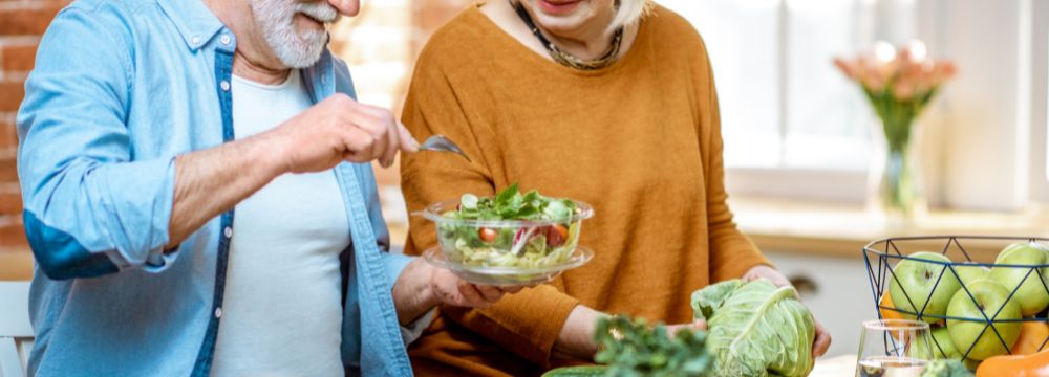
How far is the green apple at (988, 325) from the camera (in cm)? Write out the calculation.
Opposite edges: (982, 278), (982, 361)
Physical size ≈ 9.5 cm
Apparent size = 361 − 278 = 83 px
Focal length ≈ 1370 px
Depth = focal length × physical size / apparent size = 1370 × 9.5 / 83 = 156.8 cm
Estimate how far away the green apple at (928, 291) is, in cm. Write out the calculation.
Opposite edges: (887, 287), (960, 287)
Physical size ≈ 8.7 cm
Apparent size = 960 − 887 = 73 px
Depth = focal length × physical size / apparent size = 1370 × 8.7 / 73 = 163.3 cm
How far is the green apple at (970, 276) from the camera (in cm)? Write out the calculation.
Opposite edges: (957, 277), (989, 268)
Physical size ≈ 4.0 cm
Apparent size = √((989 − 957)² + (277 − 268)²) = 33 px
Depth = focal length × physical size / apparent size = 1370 × 4.0 / 33 = 166.1 cm
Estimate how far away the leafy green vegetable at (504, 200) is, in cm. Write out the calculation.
Opposite edges: (444, 214), (574, 215)
Physical size ≈ 15.5 cm
Apparent size = √((574 − 444)² + (215 − 214)²) = 130 px
Depth = focal length × physical size / apparent size = 1370 × 15.5 / 130 = 163.3 cm
